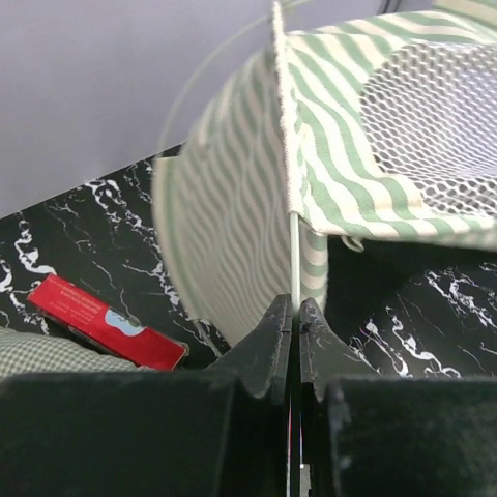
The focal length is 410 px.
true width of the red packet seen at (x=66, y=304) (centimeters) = 4.1
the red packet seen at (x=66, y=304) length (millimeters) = 184
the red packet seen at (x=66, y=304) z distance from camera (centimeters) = 45.9
